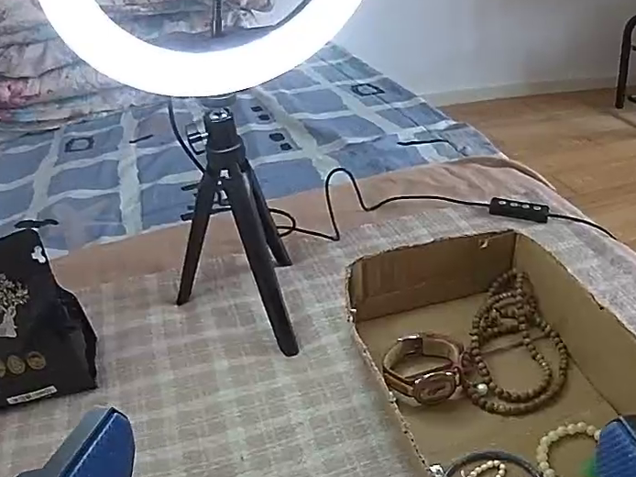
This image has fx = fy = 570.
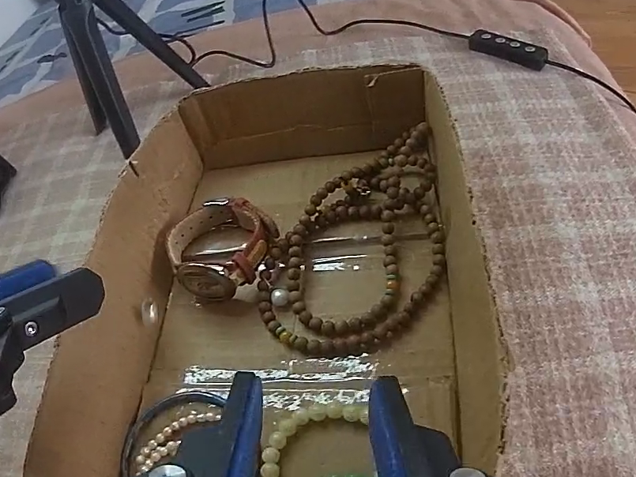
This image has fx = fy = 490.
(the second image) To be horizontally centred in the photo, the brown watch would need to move right.
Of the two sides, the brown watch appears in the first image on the right.
